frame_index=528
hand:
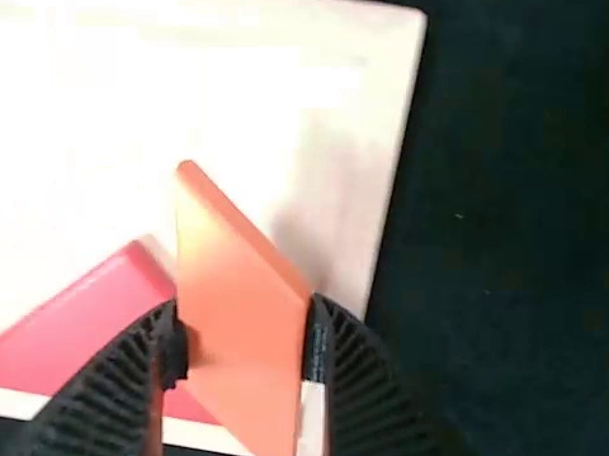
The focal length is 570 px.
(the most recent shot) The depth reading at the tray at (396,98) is 5.1in.
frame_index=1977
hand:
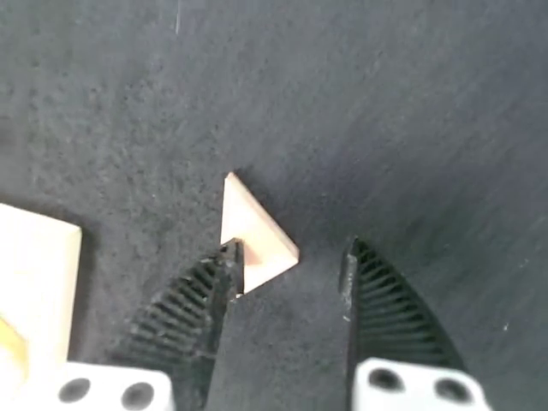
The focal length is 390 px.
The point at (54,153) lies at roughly 4.6in from the camera.
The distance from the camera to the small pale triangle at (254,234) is 4.7in.
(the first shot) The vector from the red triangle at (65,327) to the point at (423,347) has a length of 3.8in.
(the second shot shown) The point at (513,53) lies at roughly 4.0in from the camera.
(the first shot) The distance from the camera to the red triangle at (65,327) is 6.0in.
